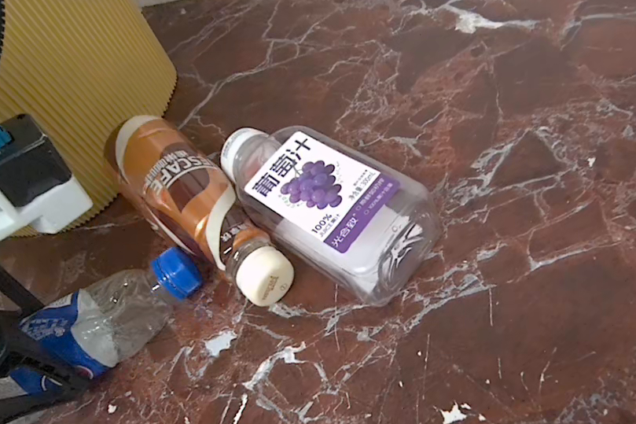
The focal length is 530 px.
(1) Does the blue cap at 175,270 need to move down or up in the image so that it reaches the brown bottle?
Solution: up
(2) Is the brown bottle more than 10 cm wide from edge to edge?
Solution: nope
